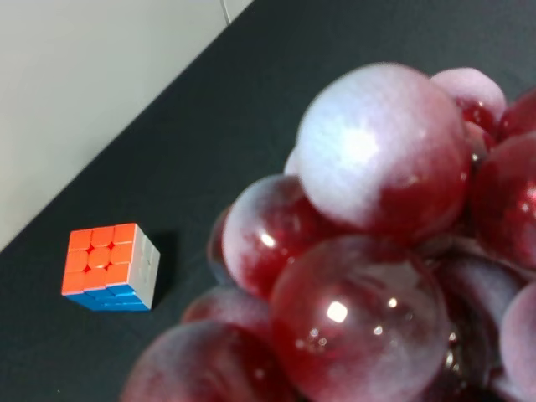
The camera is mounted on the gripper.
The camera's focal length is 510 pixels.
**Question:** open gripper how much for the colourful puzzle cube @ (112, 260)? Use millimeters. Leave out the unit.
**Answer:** 75

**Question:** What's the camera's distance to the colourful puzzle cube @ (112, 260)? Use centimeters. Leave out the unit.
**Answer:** 41.6

